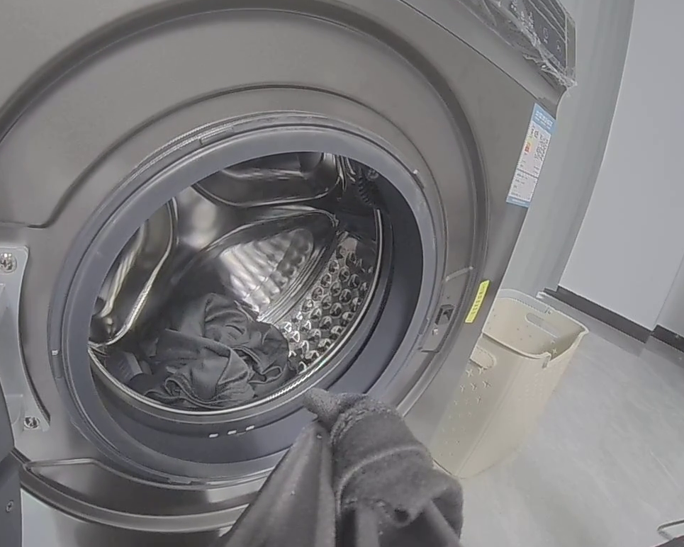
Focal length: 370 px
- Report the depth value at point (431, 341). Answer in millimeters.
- About 413 mm.
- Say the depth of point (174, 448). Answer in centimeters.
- About 29.6 cm.
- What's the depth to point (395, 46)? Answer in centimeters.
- About 22.0 cm.
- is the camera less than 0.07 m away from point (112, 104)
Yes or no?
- No.
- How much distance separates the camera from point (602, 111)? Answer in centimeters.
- About 175.4 cm.
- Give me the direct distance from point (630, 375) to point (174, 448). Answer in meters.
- About 1.936 m.
